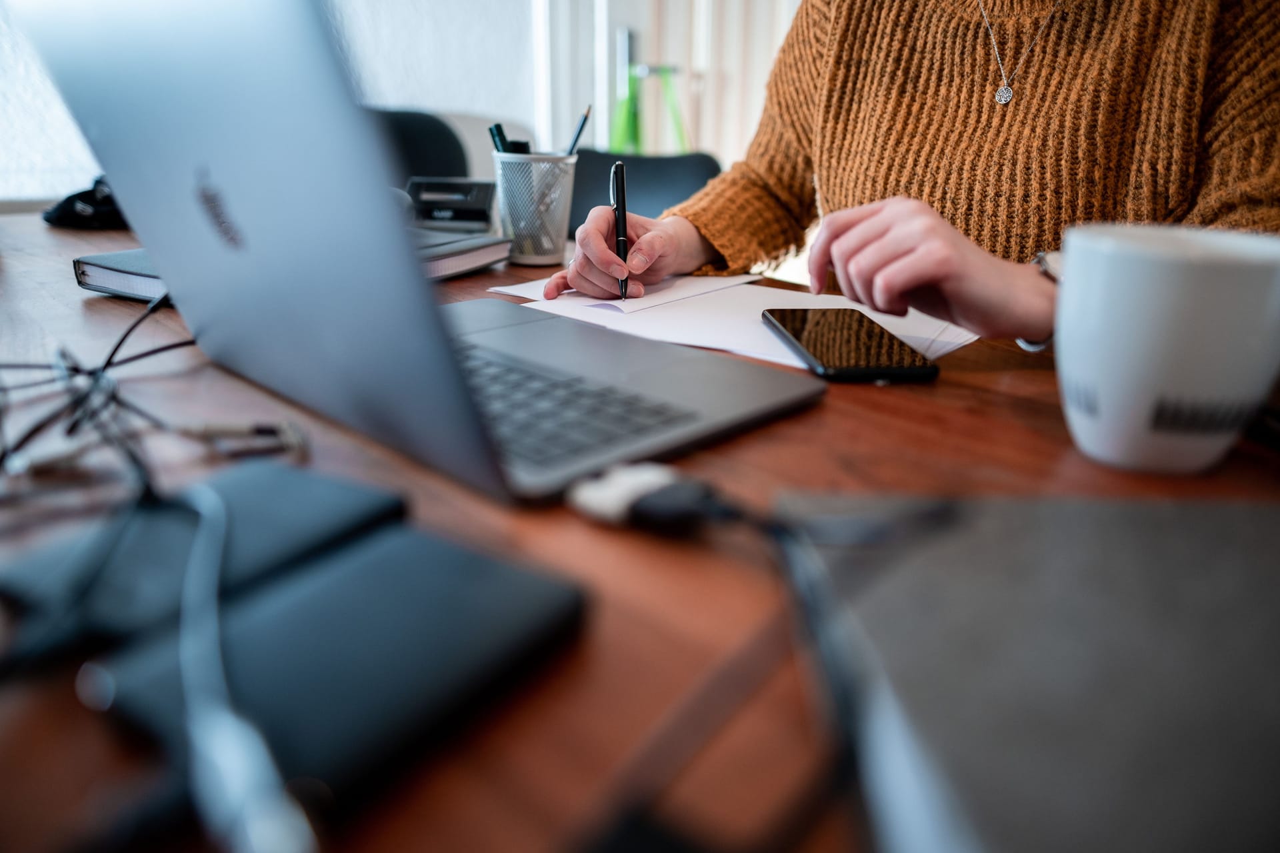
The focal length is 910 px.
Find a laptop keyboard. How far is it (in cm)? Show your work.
Pixel: (556, 408)
Edges: (471, 388), (691, 418)
Apparent size = sqrt((691 - 471)**2 + (418 - 388)**2) = 222 px
True size ~ 10.3 cm
Distance = focal length * true size / apparent size = 910 * 10.3 / 222 = 42.2 cm
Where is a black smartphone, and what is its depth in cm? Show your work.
Pixel: (848, 346)
Edges: (761, 316), (936, 376)
Apparent size = sqrt((936 - 761)**2 + (376 - 316)**2) = 185 px
True size ~ 11.2 cm
Distance = focal length * true size / apparent size = 910 * 11.2 / 185 = 55.1 cm
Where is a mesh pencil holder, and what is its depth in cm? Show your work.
Pixel: (535, 204)
Edges: (531, 154), (539, 265)
Apparent size = sqrt((539 - 531)**2 + (265 - 154)**2) = 111 px
True size ~ 10.4 cm
Distance = focal length * true size / apparent size = 910 * 10.4 / 111 = 85.3 cm
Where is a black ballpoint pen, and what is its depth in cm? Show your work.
Pixel: (620, 216)
Edges: (617, 161), (624, 300)
Apparent size = sqrt((624 - 617)**2 + (300 - 161)**2) = 139 px
True size ~ 10.8 cm
Distance = focal length * true size / apparent size = 910 * 10.8 / 139 = 70.7 cm
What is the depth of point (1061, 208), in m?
0.743
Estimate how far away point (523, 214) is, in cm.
84.4
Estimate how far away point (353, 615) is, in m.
0.283
